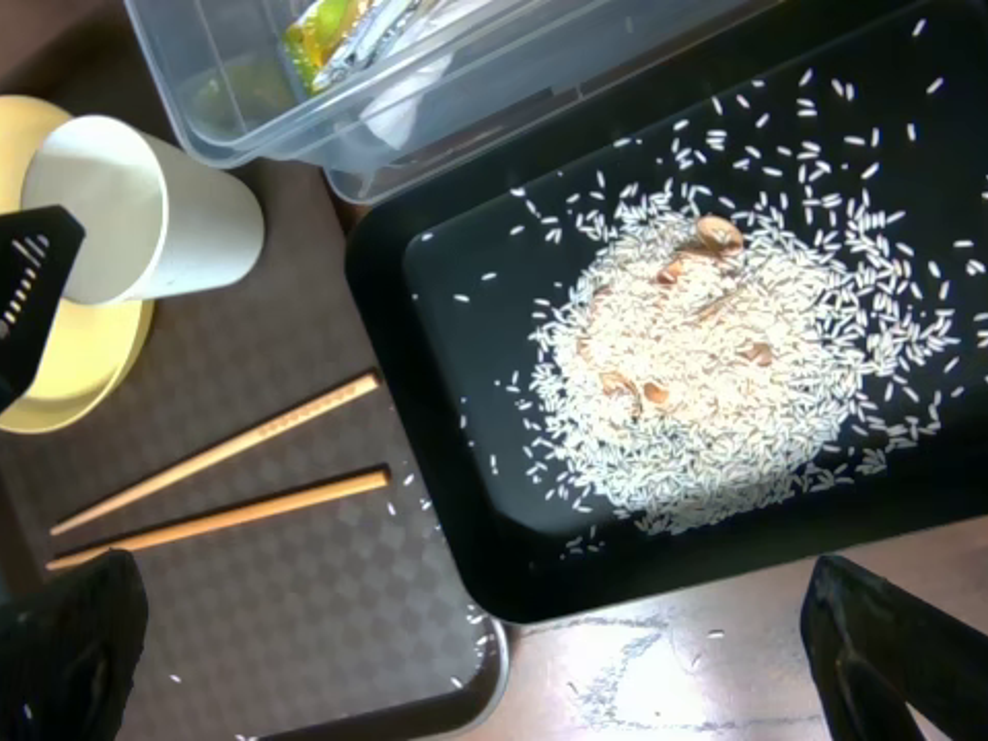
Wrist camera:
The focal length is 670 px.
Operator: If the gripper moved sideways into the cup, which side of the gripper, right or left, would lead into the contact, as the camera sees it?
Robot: left
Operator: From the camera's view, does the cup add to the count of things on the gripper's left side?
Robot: yes
